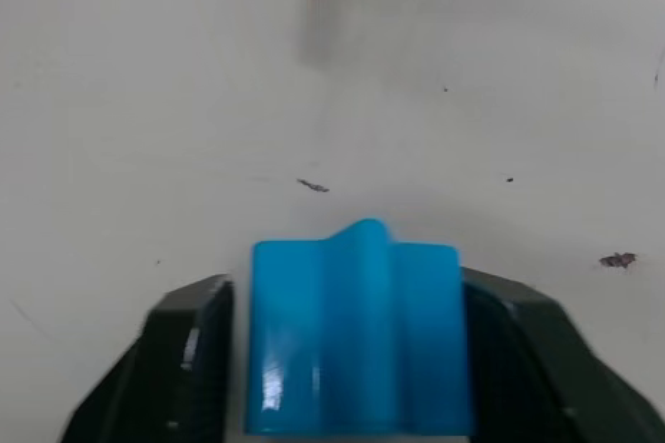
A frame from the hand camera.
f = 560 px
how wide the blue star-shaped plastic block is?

3.3 centimeters.

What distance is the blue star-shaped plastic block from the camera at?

7.9 centimeters.

